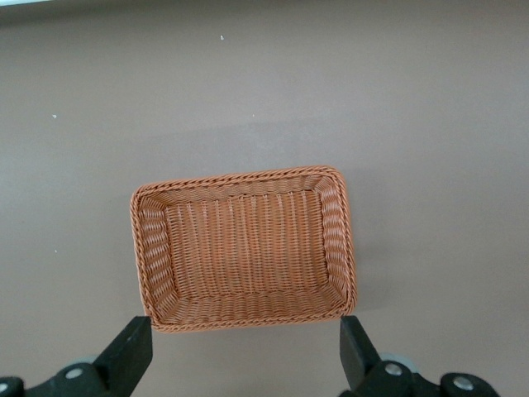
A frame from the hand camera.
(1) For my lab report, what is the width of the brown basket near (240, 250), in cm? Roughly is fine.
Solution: 23
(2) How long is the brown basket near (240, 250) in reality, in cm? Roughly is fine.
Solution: 33
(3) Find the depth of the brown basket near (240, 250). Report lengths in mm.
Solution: 549
